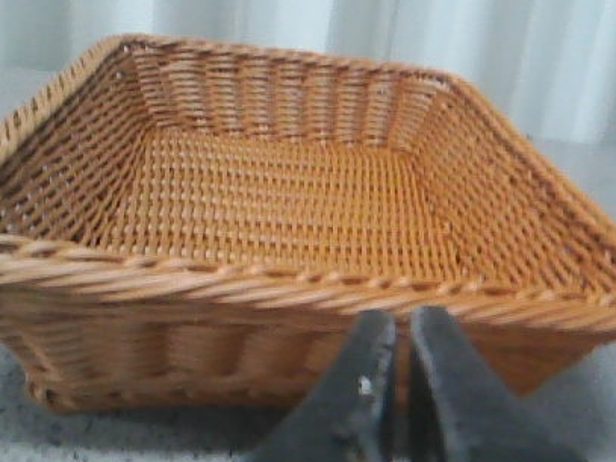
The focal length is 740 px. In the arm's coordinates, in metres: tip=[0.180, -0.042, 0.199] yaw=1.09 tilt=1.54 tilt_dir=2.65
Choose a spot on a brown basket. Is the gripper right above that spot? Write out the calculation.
Brown basket: at (280, 291)
Where the gripper would land: below the image
Offset right in the image ≈ -0.024 m
Offset up in the image ≈ 0.083 m
Image right, in the arm's axes = (cos(yaw), sin(yaw)) = (cos(1.09), sin(1.09)) = (0.462, 0.887)
Image up, in the arm's axes = (-sin(yaw), cos(yaw)) = (-0.887, 0.462)
Move = offset right × image right + offset up × image up = -0.024 × (0.462, 0.887) + 0.083 × (-0.887, 0.462) = (-0.085, 0.017) m
Goal = tip + move = (0.180, -0.042) + (-0.085, 0.017) = (0.095, -0.025) m
Length of the move = √((-0.085)² + 0.017²) = 0.087 m
Lined up (within 0.02 m)? 0.087 ≥ 0.02, so no
